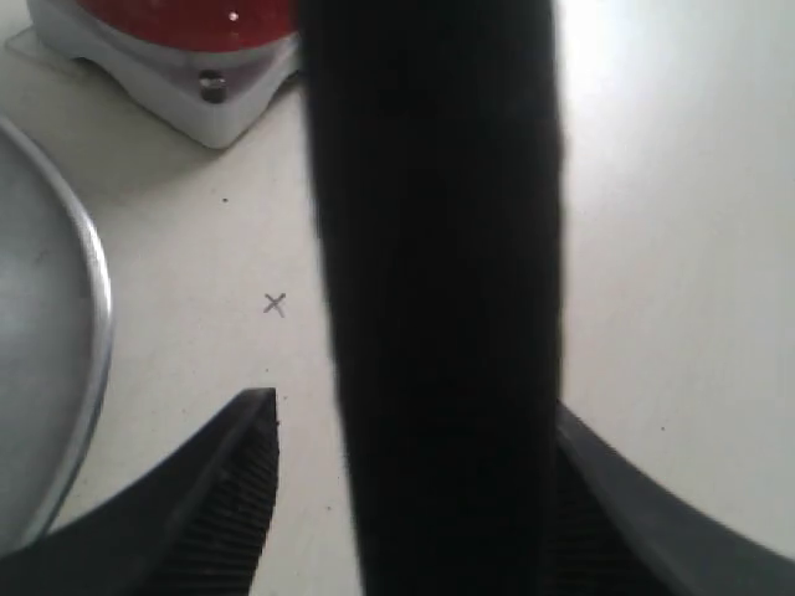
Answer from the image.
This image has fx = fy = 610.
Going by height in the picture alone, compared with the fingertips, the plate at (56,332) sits higher.
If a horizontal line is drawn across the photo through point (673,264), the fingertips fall below it.
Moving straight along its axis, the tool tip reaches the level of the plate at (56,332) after 5.4 cm.
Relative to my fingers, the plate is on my left.
